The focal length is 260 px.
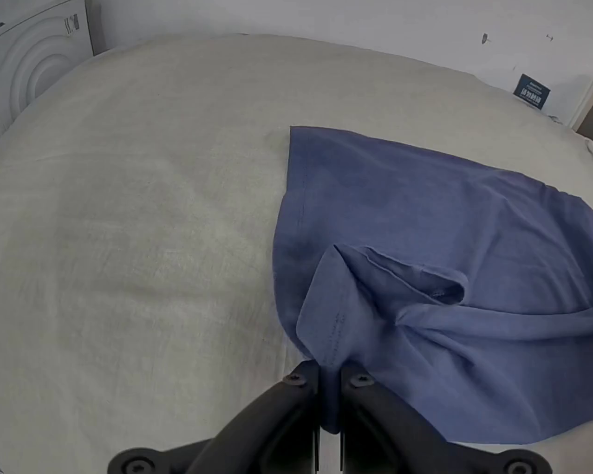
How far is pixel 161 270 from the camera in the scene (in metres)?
0.20

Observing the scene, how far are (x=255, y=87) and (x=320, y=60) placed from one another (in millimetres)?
243

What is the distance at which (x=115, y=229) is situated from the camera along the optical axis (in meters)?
0.22

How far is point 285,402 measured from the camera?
76 mm

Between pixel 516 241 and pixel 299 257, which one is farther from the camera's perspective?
pixel 516 241

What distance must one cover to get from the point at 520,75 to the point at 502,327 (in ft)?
3.75

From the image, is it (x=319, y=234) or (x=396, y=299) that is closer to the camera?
(x=396, y=299)

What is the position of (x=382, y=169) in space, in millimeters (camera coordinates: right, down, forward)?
(91, -73, 266)

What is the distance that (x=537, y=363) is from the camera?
15.2 cm

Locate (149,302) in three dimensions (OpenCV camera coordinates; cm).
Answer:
(-11.4, 4.9, 18.0)

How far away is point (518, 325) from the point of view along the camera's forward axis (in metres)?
0.17

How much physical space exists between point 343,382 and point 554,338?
0.846ft

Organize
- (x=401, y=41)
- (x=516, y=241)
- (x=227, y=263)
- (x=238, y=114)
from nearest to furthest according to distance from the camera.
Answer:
1. (x=227, y=263)
2. (x=516, y=241)
3. (x=238, y=114)
4. (x=401, y=41)

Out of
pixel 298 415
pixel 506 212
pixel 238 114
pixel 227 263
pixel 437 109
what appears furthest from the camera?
pixel 437 109

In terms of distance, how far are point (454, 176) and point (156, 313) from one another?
1.103ft

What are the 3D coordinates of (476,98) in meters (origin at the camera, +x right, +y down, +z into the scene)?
(0.464, -0.380, 0.526)

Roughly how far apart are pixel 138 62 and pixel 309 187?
2.236ft

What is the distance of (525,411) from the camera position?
0.414ft

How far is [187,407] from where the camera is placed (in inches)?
5.50

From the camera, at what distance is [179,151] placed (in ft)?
0.93

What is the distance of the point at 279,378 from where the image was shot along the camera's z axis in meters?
0.16

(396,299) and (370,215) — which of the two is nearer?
(396,299)

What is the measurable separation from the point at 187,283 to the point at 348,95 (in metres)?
0.38
